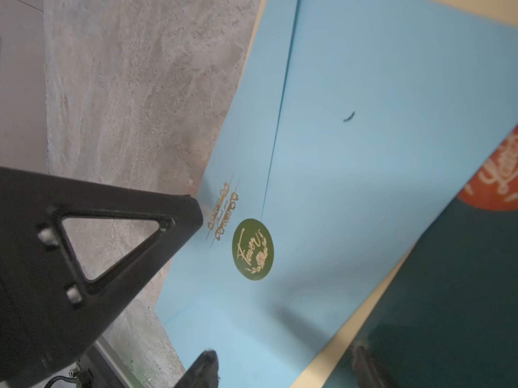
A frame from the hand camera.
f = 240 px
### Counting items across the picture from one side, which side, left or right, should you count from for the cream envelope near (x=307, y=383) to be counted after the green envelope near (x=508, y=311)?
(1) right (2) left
1

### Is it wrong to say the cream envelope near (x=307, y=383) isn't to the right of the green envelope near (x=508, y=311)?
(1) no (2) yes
1

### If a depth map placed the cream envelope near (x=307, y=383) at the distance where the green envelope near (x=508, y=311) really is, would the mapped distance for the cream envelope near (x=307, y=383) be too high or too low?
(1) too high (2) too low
2

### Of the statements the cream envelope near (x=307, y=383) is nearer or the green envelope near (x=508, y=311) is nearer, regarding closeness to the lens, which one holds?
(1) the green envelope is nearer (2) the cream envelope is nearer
1

